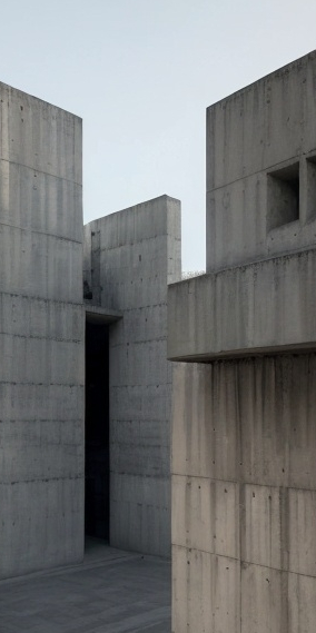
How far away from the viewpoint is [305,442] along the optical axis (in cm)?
838

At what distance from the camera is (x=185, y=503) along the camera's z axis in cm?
1010

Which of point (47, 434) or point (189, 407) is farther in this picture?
point (47, 434)

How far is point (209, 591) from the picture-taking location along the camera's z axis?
375 inches

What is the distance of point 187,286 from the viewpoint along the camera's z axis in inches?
358

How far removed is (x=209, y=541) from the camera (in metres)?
9.62

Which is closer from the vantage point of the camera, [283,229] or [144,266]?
[283,229]

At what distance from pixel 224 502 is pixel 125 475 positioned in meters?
16.2

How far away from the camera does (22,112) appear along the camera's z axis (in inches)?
866

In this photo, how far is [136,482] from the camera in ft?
80.9

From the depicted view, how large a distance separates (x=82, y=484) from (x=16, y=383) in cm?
470

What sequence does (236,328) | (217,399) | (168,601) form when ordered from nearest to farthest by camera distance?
1. (236,328)
2. (217,399)
3. (168,601)

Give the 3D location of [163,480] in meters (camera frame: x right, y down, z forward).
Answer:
(0.19, 6.07, 23.64)

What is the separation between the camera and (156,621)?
16.5m

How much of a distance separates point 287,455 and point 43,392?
14603 mm

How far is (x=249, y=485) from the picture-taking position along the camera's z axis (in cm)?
910

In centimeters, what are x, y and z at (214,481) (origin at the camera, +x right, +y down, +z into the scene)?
(85, 250, 968)

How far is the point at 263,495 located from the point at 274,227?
3790 mm

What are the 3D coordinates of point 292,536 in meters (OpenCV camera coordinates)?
(1.77, 2.92, 8.45)

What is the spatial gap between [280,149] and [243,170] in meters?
0.78

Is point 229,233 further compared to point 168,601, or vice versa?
point 168,601

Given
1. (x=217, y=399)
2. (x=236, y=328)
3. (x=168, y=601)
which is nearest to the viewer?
(x=236, y=328)

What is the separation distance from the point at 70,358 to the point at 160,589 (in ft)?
27.2
